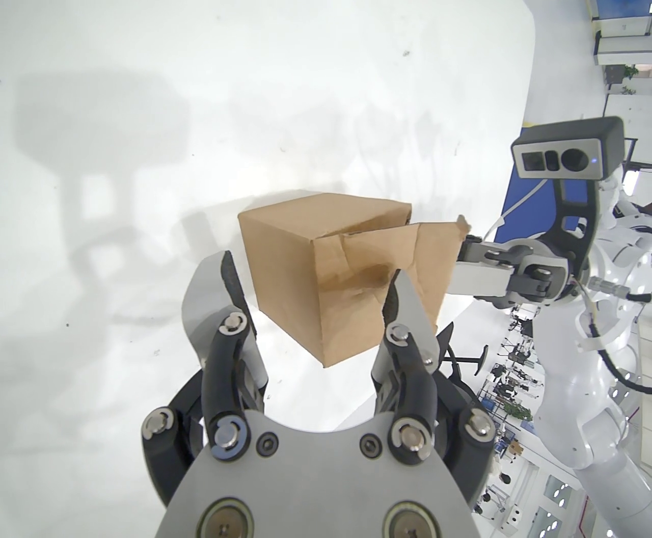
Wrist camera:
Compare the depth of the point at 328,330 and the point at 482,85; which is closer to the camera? the point at 328,330
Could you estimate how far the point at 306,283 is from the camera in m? around 0.117 m
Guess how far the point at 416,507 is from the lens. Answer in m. around 0.049 m
